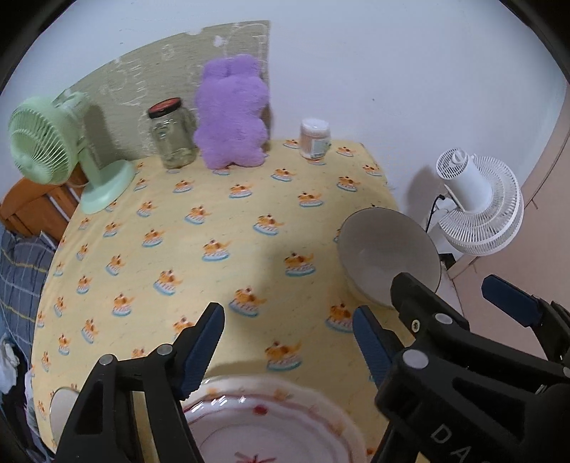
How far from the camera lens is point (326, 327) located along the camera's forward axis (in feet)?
0.777

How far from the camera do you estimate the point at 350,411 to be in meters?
0.182

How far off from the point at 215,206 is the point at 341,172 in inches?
9.20

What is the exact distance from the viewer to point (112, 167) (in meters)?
0.382

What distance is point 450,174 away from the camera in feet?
1.183

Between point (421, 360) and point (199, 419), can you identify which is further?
point (199, 419)

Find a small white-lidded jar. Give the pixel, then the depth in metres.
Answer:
(314,139), 0.366 metres

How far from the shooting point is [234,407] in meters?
0.147

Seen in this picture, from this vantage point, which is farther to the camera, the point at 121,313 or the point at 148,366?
the point at 121,313

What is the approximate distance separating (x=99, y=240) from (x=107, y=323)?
0.556 ft

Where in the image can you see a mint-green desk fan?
[46, 142]

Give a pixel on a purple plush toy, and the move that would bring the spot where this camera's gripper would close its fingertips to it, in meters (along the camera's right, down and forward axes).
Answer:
(231, 113), offset (-0.093, -0.259, 0.175)

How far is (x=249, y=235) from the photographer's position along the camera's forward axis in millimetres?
303

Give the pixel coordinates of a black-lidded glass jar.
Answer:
(171, 134)

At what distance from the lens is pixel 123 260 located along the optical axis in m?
0.276

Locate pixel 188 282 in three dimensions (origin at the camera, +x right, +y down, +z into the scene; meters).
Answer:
(-0.129, 0.044, 0.262)

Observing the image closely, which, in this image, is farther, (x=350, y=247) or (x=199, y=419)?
(x=350, y=247)

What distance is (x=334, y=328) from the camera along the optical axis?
23.6 cm

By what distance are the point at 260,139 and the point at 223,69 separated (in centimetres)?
16.1

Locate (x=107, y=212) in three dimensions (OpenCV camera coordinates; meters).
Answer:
(-0.370, -0.075, 0.331)

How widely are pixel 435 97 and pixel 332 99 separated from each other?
27.1 cm
